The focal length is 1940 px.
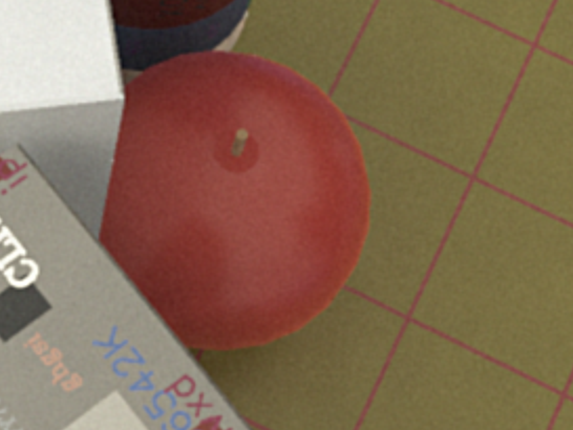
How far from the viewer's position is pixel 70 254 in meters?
0.310

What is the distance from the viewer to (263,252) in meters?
0.430

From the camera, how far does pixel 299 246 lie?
434 millimetres

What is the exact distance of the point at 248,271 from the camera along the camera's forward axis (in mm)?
431

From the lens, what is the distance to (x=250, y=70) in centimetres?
44.5
